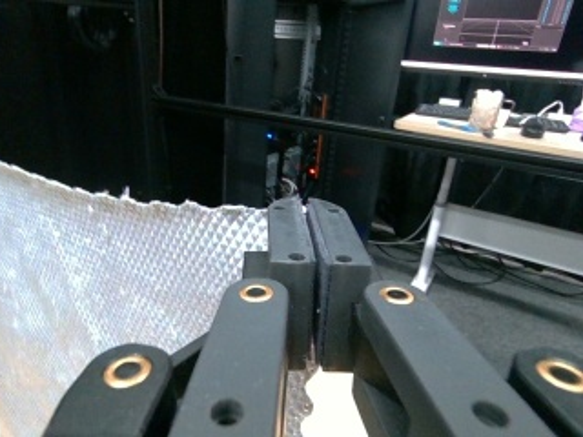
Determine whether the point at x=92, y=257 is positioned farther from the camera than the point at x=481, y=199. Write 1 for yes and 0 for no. 0
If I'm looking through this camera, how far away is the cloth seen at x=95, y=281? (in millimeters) 163 mm.
